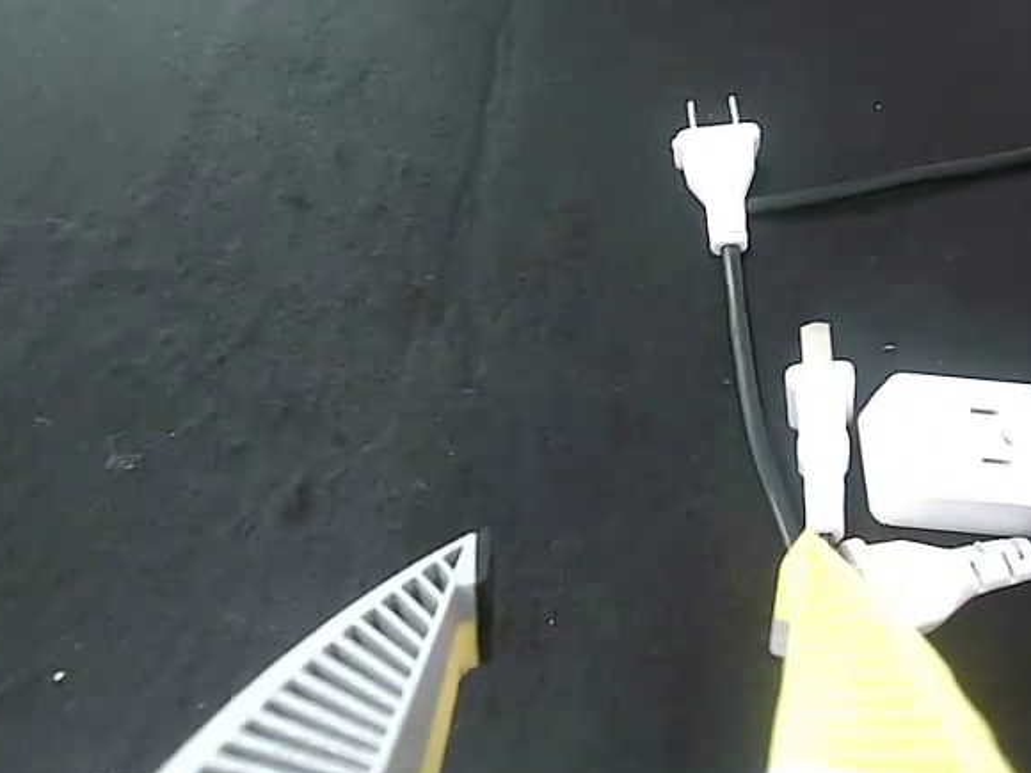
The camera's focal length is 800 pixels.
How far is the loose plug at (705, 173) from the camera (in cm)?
22.4
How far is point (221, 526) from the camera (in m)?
0.19
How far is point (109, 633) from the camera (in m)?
0.18
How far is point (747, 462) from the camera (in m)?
0.19
